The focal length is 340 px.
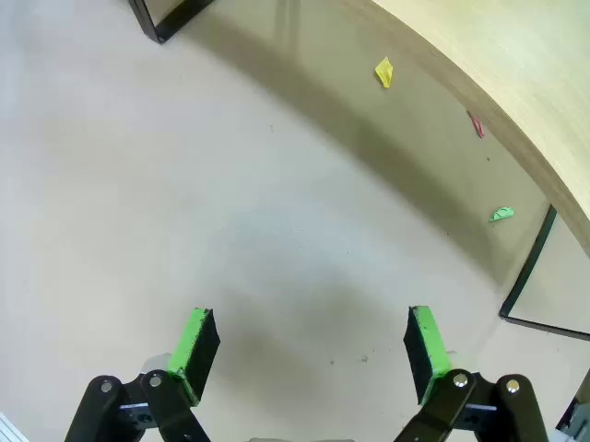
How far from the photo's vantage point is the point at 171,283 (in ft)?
0.803

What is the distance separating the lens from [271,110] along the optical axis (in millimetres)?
260

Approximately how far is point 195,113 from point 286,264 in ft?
0.479

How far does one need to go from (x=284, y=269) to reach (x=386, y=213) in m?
0.087

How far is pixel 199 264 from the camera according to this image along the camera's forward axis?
24.6cm

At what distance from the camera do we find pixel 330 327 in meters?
0.235

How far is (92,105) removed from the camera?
10.43 inches

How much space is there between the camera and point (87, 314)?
0.797 feet

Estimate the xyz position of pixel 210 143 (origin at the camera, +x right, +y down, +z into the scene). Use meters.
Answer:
(-0.064, -0.071, 0.259)

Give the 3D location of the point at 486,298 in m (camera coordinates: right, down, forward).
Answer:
(0.154, 0.053, 0.230)

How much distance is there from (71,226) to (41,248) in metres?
0.041

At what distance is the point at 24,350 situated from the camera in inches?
9.34

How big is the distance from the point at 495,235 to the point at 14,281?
1.418 feet

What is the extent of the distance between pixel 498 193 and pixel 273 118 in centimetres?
19.6

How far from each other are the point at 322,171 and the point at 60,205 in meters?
0.232

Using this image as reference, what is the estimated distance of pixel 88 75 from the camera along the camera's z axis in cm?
26.8

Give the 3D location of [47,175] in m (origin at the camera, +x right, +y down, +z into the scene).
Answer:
(-0.228, -0.053, 0.256)

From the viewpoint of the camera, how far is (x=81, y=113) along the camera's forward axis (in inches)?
10.39
